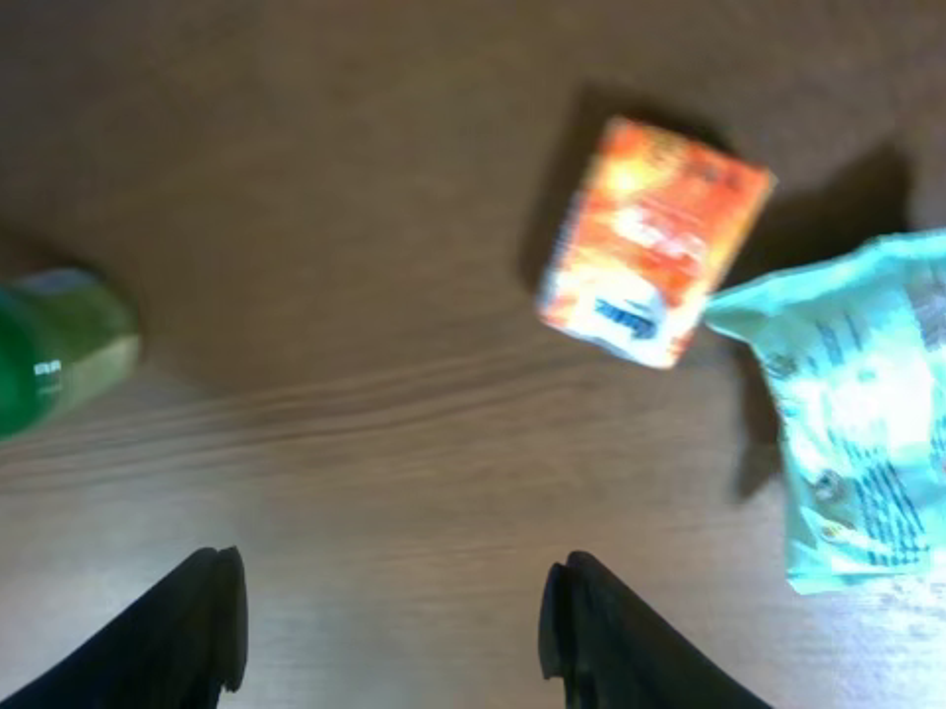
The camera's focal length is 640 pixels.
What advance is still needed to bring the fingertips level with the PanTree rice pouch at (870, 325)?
4.9 in
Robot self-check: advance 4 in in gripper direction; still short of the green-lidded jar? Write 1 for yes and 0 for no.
1
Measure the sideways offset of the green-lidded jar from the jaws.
Left by 6.1 in
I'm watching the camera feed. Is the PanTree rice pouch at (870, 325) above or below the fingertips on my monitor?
Above
